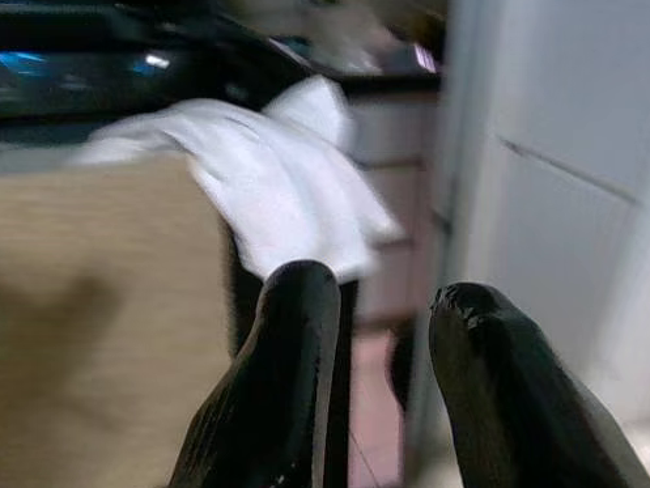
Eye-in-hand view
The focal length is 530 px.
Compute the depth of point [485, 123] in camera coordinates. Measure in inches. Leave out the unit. 12.2
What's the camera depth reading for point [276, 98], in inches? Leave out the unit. 17.1
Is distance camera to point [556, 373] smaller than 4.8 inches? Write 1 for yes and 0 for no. 1
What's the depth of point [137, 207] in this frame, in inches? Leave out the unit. 13.5
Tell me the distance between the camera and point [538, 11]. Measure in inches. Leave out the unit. 10.2
